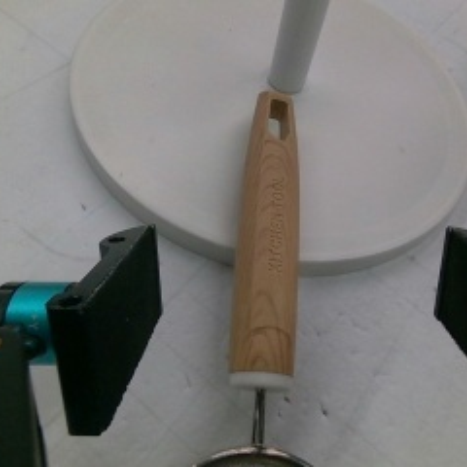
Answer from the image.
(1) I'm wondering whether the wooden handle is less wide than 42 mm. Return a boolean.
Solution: True
